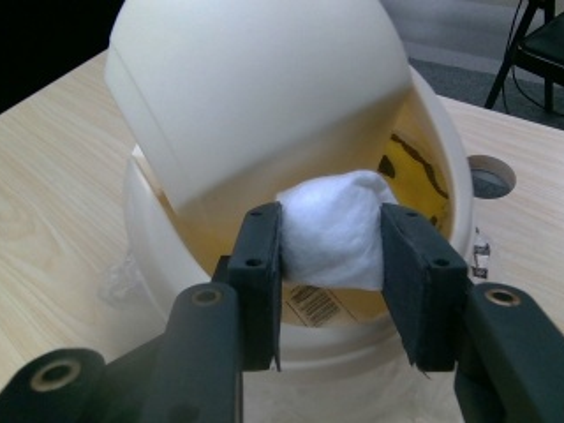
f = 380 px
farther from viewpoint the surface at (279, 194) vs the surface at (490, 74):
the surface at (490, 74)
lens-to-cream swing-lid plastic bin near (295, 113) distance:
4.4 inches
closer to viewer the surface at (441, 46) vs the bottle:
not visible
